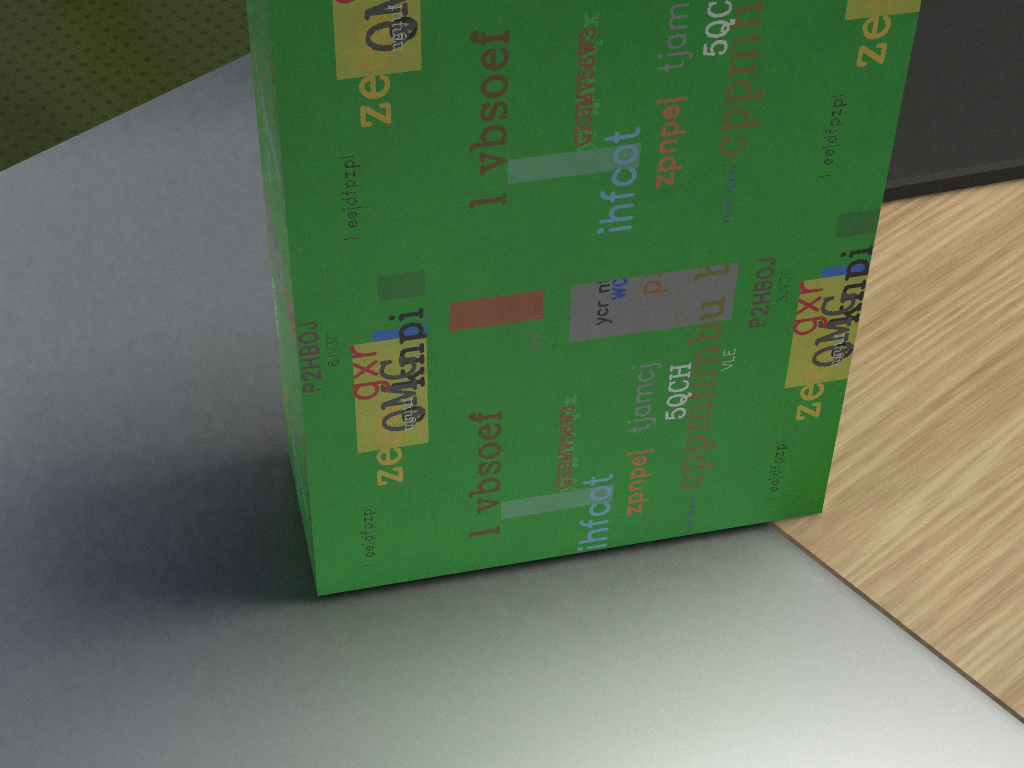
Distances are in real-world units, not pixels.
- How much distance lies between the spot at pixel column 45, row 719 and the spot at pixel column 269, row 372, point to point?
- 14.8 centimetres
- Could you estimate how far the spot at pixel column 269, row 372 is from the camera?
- 62.3 centimetres
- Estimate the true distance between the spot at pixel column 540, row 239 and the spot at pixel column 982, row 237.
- 25.6 centimetres
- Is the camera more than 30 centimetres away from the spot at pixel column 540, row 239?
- Yes
